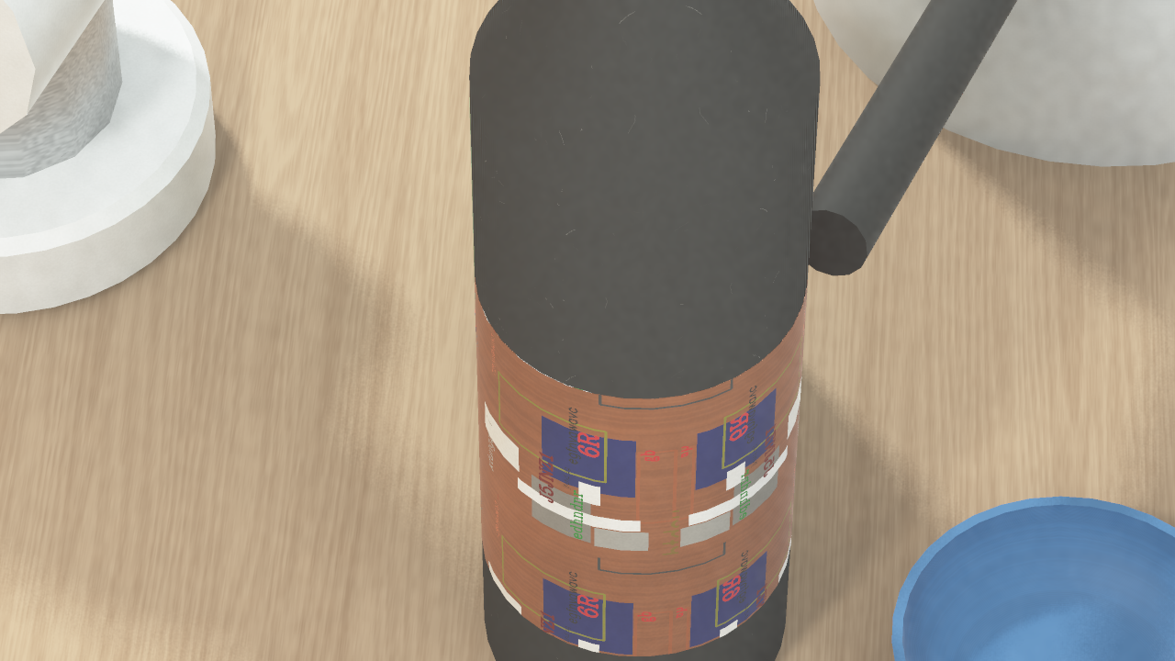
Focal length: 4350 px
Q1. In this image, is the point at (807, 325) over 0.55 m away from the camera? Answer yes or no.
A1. yes

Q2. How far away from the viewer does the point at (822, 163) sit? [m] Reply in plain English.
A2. Depth: 1.38 m.

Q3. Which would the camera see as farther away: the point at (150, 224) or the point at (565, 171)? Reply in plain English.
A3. the point at (150, 224)

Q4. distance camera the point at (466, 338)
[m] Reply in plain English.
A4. About 1.33 m from the camera.

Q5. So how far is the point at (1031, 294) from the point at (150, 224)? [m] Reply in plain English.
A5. Estimated: 0.27 m.

